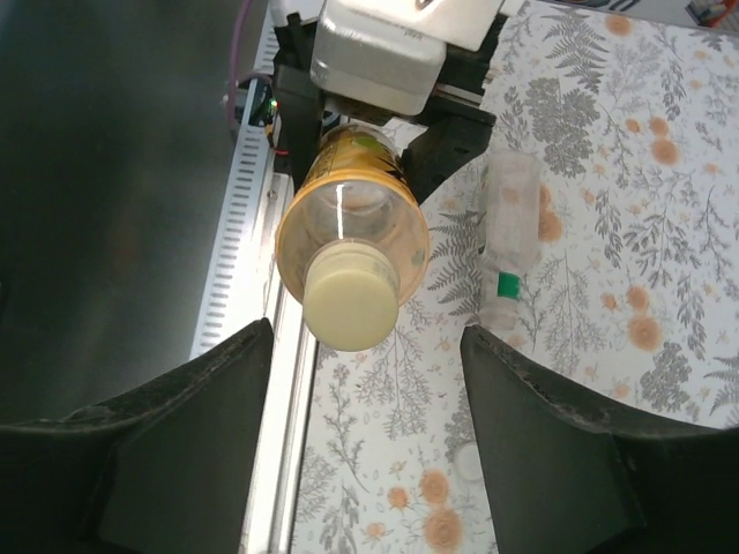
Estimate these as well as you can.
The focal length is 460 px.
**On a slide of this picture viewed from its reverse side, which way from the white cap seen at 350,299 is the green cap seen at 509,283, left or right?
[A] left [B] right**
A

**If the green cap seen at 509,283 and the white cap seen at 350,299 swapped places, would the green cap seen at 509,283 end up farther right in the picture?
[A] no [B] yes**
A

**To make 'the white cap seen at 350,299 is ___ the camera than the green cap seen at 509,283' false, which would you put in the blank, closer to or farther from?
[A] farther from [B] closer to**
A

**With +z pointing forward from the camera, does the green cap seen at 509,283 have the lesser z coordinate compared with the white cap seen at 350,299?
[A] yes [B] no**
B

